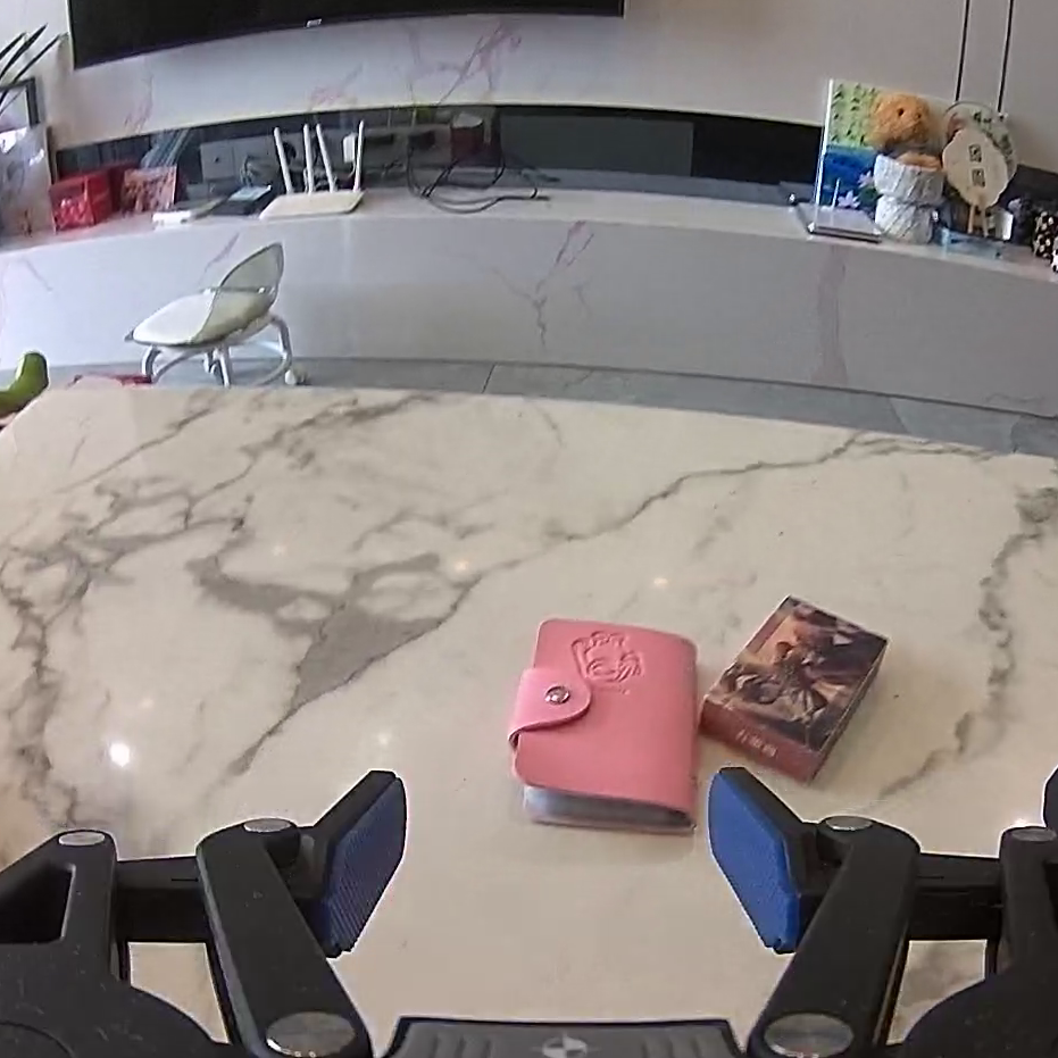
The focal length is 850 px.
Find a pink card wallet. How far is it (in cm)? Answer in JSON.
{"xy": [605, 707], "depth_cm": 35.7}
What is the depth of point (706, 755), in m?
0.363
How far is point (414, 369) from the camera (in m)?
1.613
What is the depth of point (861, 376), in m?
1.567
